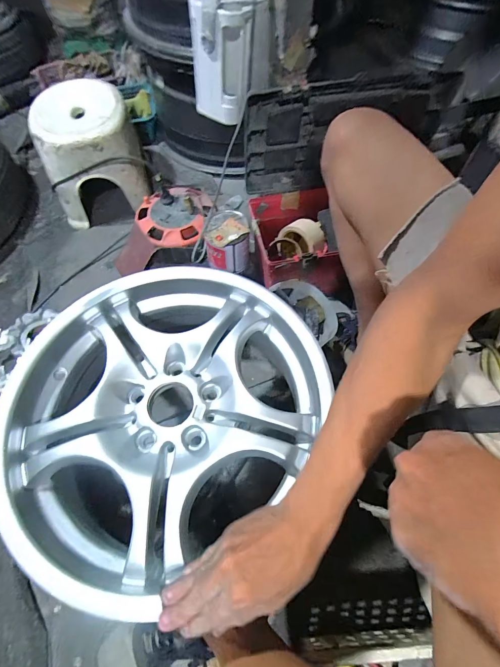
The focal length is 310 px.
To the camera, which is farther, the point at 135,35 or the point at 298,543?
the point at 135,35

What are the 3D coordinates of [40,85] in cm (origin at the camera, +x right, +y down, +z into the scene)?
(-68.2, -80.8, 100.6)

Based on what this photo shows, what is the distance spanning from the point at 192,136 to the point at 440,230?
0.759 meters

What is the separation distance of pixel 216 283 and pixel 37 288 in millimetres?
535

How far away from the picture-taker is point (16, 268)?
2.538 ft

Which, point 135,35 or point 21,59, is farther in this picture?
point 21,59

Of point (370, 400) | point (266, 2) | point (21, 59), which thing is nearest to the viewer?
point (370, 400)

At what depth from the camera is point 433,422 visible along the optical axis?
1.106 feet

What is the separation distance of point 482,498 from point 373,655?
0.375 meters

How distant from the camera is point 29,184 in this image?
0.857 meters

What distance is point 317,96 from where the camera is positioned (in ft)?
1.809

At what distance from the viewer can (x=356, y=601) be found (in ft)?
1.618

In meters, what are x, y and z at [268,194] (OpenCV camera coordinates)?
(0.042, -0.310, 0.693)

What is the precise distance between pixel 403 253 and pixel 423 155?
0.131m

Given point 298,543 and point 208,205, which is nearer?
point 298,543

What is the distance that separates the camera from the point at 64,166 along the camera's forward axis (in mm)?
708

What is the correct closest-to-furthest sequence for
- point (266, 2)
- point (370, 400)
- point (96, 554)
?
1. point (370, 400)
2. point (96, 554)
3. point (266, 2)

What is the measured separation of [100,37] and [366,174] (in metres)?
1.299

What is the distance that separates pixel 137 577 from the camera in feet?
1.158

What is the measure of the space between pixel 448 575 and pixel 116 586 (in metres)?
0.354

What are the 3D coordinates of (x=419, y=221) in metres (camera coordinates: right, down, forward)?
(0.217, -0.143, 0.399)

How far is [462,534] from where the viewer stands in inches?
5.70

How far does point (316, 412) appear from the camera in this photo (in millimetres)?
445
